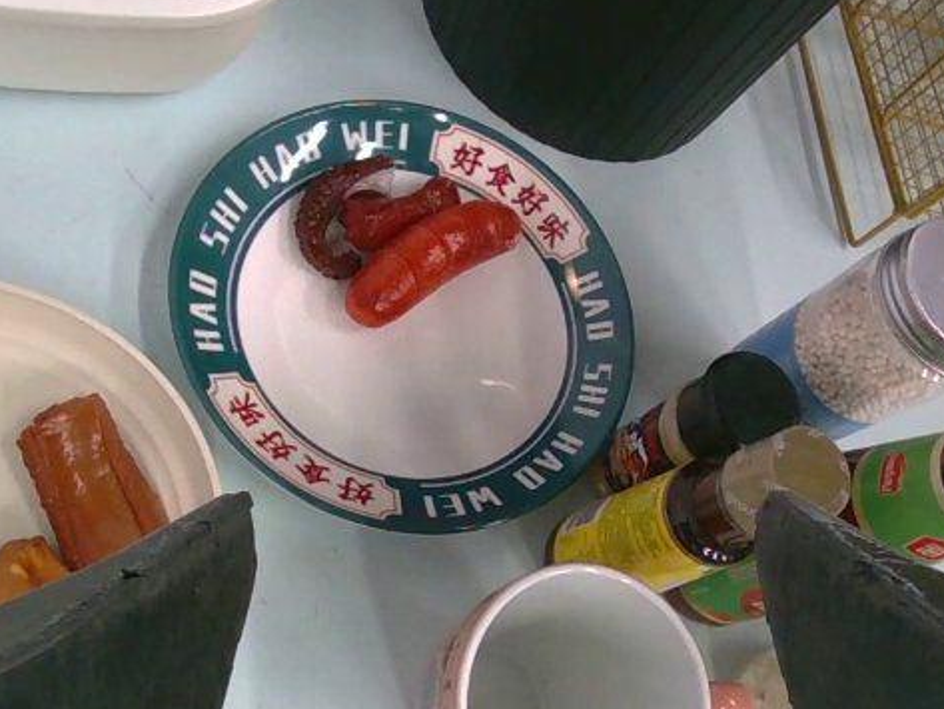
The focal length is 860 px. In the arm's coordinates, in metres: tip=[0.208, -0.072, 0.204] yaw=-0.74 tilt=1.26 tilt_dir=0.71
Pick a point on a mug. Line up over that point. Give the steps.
Mug: at (567, 704)
Where the gripper would land: (334, 638)
Gap right in the image ≈ 0.082 m
Gap up in the image ≈ -0.025 m
Image right, in the arm's axes = (cos(yaw), sin(yaw)) = (cos(-0.74), sin(-0.74)) = (0.738, -0.674)
Image up, in the arm's axes = (-sin(yaw), cos(yaw)) = (0.674, 0.738)
Move = gap right × image right + gap up × image up = 0.082 × (0.738, -0.674) + (-0.025) × (0.674, 0.738) = (0.044, -0.074) m
Target = tip + move = (0.208, -0.072) + (0.044, -0.074) = (0.252, -0.146) m
Length of the move = √(0.044² + (-0.074)²) = 0.086 m
Lined up before moving (within 0.02 m)? 0.086 ≥ 0.02, so no
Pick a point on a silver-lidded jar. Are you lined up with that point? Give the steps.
Silver-lidded jar: at (909, 326)
Where the gripper would land: (334, 638)
Gap right in the image ≈ 0.167 m
Gap up in the image ≈ 0.093 m
Image right, in the arm's axes = (cos(yaw), sin(yaw)) = (cos(-0.74), sin(-0.74)) = (0.738, -0.674)
Image up, in the arm's axes = (-sin(yaw), cos(yaw)) = (0.674, 0.738)
Move = gap right × image right + gap up × image up = 0.167 × (0.738, -0.674) + 0.093 × (0.674, 0.738) = (0.186, -0.044) m
Target = tip + move = (0.208, -0.072) + (0.186, -0.044) = (0.394, -0.116) m
Length of the move = √(0.186² + (-0.044)²) = 0.191 m
Lined up (within 0.02 m)? 0.191 ≥ 0.02, so no
